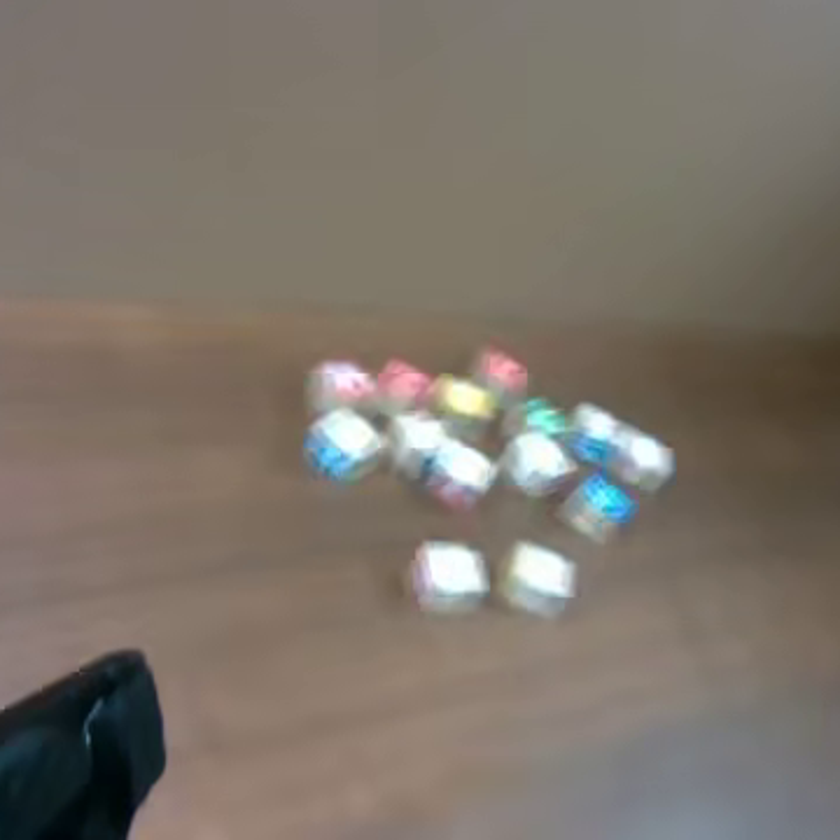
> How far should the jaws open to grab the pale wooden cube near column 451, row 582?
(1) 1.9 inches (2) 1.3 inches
(1)
